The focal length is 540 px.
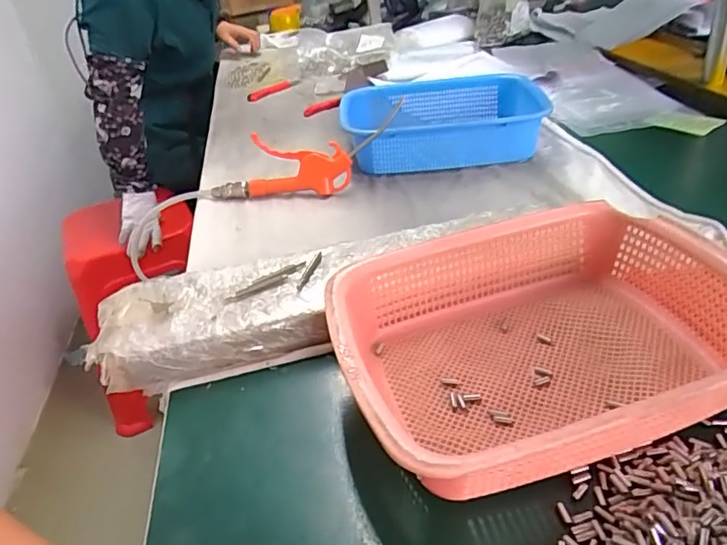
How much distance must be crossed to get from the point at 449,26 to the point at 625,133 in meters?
0.674

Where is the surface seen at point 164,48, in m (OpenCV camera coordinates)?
(-0.404, -0.455, 1.102)

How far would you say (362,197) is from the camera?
713 millimetres

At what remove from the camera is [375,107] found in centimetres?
87.3

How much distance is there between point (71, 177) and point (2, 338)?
519 millimetres

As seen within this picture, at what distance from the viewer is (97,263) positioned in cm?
119.9

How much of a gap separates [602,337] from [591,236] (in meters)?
0.099

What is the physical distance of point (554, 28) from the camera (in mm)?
1361

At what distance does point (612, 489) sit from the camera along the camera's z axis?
342 mm

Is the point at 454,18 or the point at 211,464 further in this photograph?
the point at 454,18

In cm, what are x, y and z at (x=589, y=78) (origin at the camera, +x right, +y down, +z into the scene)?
(41.9, -36.1, 101.0)

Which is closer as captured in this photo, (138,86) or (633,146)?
(633,146)

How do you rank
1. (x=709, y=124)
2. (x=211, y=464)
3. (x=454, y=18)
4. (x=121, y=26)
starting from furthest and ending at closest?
(x=454, y=18), (x=121, y=26), (x=709, y=124), (x=211, y=464)

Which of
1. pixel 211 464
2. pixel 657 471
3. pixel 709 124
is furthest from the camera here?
pixel 709 124

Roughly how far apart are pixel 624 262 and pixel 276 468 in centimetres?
34.7

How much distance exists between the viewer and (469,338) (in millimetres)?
467

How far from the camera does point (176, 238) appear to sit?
4.036 feet

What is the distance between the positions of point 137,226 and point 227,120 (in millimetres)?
336

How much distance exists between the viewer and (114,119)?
3.561 feet

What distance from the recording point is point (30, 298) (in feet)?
5.182

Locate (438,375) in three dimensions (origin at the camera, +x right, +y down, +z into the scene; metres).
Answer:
(0.060, 0.083, 0.436)

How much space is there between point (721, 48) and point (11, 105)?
5.101ft
